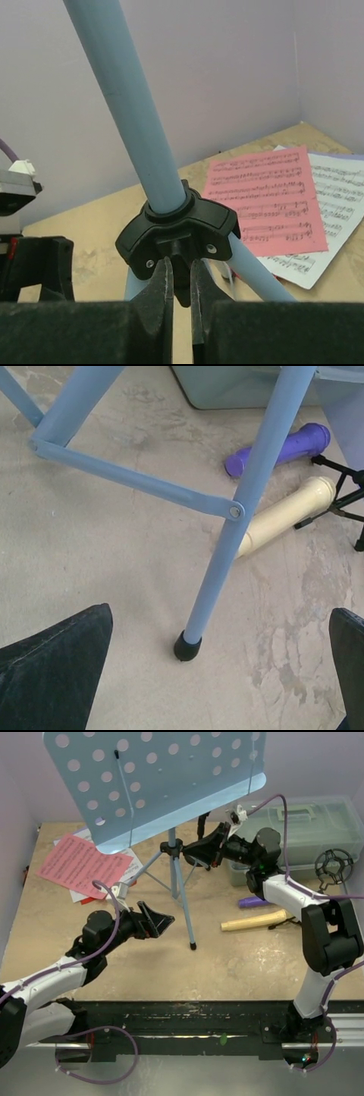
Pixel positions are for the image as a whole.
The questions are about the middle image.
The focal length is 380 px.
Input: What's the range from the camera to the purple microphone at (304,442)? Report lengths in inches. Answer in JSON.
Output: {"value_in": 19.9}
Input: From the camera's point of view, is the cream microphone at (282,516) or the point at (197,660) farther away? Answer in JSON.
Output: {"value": "cream microphone at (282,516)"}
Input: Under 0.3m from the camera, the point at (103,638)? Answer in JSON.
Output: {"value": true}
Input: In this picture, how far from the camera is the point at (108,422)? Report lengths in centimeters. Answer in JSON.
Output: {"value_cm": 35.0}
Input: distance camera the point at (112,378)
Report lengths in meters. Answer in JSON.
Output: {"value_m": 0.209}
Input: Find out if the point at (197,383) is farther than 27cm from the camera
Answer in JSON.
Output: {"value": true}
